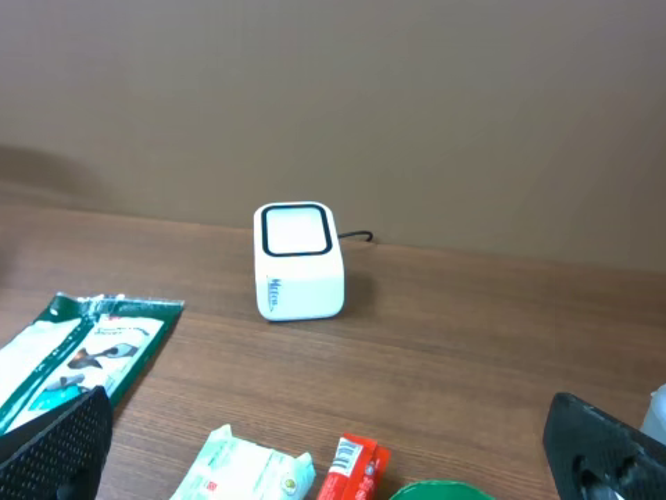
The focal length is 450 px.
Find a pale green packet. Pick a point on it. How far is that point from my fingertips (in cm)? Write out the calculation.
Where the fingertips would meet: pixel (327, 414), depth ≈ 9.5 cm
Pale green packet: pixel (242, 471), depth ≈ 26.3 cm
Forward = object depth - fingertip depth = 26.3 - 9.5 = 16.8 cm
Right of the fingertips ≈ -5.1 cm
Down from the fingertips ≈ 9.6 cm
Straight-line distance = √(forward² + right² + down²) = √(16.8² + (-5.1)² + 9.6²) = 20.0 cm
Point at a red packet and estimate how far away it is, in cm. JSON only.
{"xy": [358, 464], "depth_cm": 26.8}
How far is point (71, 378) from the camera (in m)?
0.355
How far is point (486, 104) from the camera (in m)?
0.534
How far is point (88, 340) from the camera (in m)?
0.405
